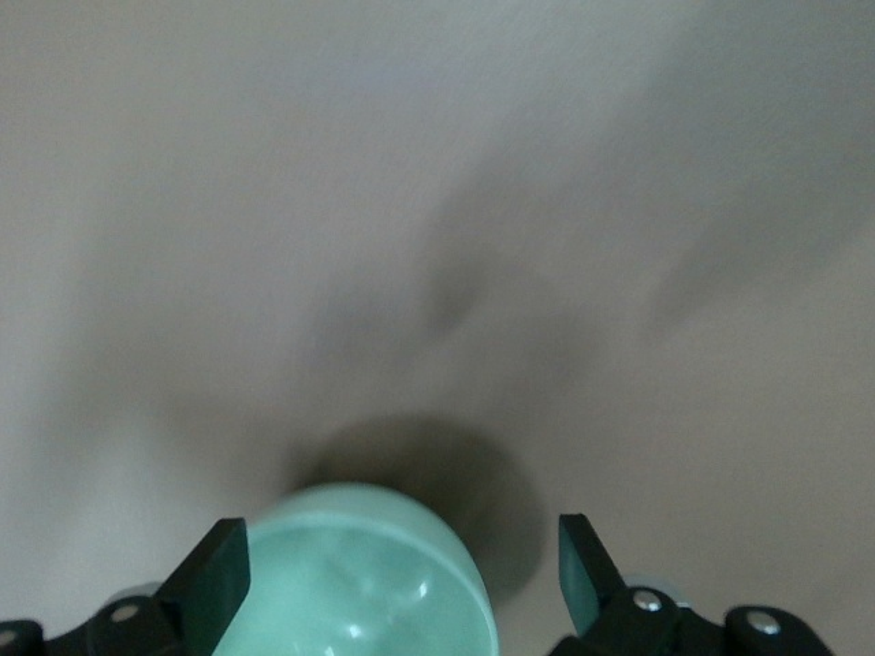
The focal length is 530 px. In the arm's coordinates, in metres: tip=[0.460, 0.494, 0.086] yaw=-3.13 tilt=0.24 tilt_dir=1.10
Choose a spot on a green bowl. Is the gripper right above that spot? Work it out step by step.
Green bowl: at (362, 574)
Going straight down, the gripper lands at: (436, 398)
Error right in the picture ≈ -0.032 m
Error up in the picture ≈ -0.079 m
Picture right, in the arm's axes = (cos(yaw), sin(yaw)) = (cos(-3.13), sin(-3.13)) = (-1.000, -0.012)
Picture up, in the arm's axes = (-sin(yaw), cos(yaw)) = (0.012, -1.000)
Move = error right × picture right + error up × picture up = -0.032 × (-1.000, -0.012) + (-0.079) × (0.012, -1.000) = (0.031, 0.079) m
Target = tip + move = (0.460, 0.494) + (0.031, 0.079) = (0.491, 0.573) m
Length of the move = √(0.031² + 0.079²) = 0.085 m
Lined up (within 0.02 m)? 0.085 ≥ 0.02, so no
